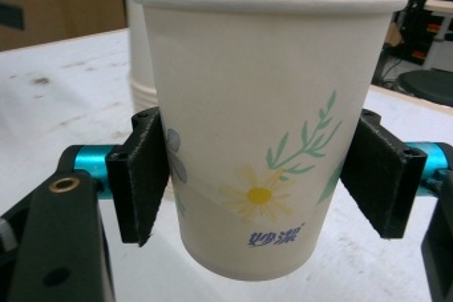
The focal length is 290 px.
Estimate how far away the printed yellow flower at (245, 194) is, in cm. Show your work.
Real size ≈ 1.8 cm
Edges: (222, 193), (288, 196)
Size in pixels = √((288 − 222)² + (196 − 193)²) = 66 px
Distance = focal length × real size ÷ size in pixels = 290 × 1.8 ÷ 66 = 7.9 cm
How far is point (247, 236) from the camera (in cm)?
8.3
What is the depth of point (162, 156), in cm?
9.0
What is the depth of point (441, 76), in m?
1.075
